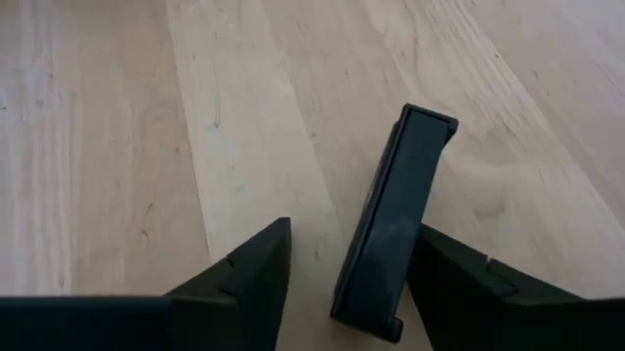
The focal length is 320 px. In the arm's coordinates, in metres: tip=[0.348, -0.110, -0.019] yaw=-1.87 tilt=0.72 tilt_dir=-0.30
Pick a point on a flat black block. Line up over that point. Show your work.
Flat black block: at (396, 229)
Where the gripper would land: (344, 230)
Error right in the image: about 0.010 m
Error up in the image: about -0.005 m
Image right, in the arm's axes = (cos(yaw), sin(yaw)) = (cos(-1.87), sin(-1.87)) = (-0.295, -0.956)
Image up, in the arm's axes = (-sin(yaw), cos(yaw)) = (0.956, -0.295)
Move = error right * image right + error up * image up = 0.010 * (-0.295, -0.956) + (-0.005) * (0.956, -0.295) = (-0.008, -0.008) m
New position = tip + move = (0.348, -0.110) + (-0.008, -0.008) = (0.340, -0.118) m
Length of the move = sqrt((-0.008)^2 + (-0.008)^2) = 0.011 m
Lined up before the move (within 0.02 m)? 0.011 < 0.02, so yes
